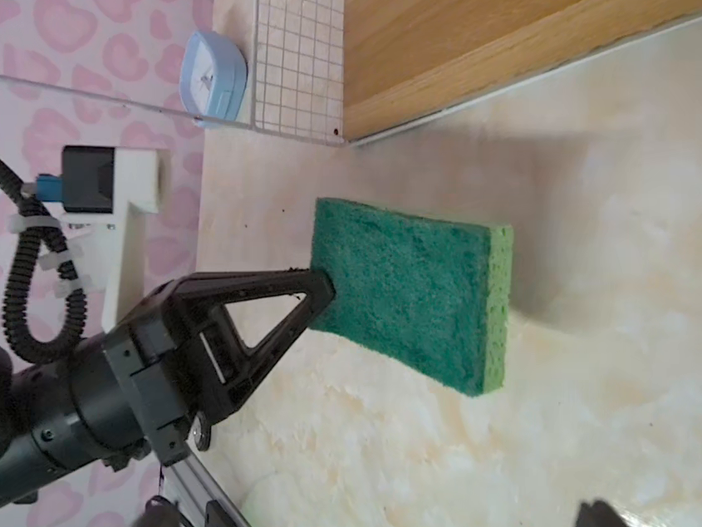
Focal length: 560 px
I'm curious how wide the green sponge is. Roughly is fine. About 7 centimetres
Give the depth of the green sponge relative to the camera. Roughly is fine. About 26 centimetres
